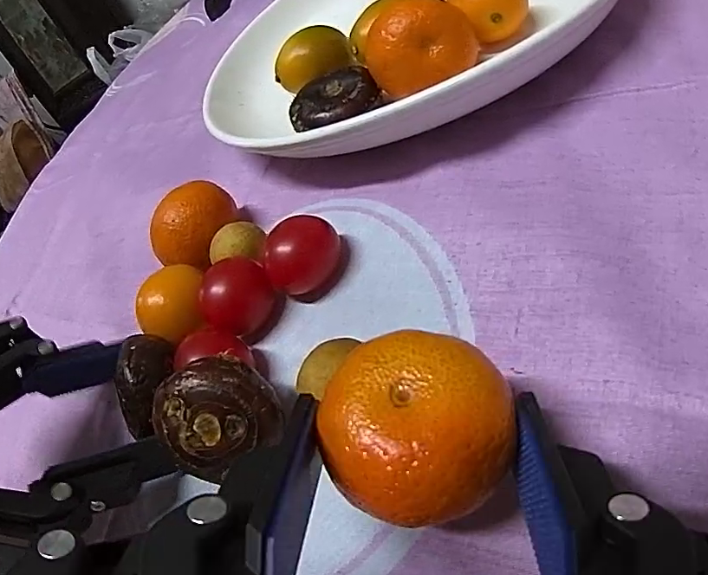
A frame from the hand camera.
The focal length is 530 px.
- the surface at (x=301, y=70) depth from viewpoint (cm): 24.9
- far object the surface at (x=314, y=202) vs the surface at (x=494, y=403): surface at (x=314, y=202)
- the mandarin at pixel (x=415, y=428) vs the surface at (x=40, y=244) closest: mandarin at pixel (x=415, y=428)
